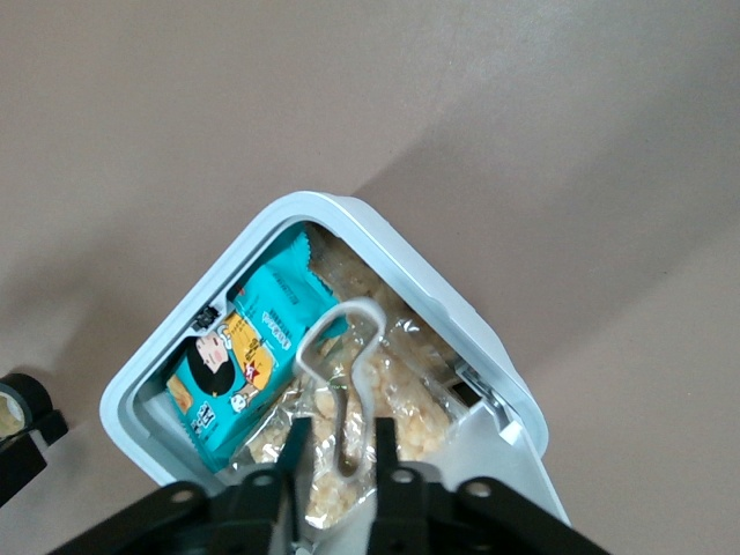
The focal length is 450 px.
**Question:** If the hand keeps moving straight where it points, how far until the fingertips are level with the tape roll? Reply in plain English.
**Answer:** 16.3 centimeters in the pointing direction.

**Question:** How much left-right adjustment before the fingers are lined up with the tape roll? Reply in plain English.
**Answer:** 24.6 centimeters left.

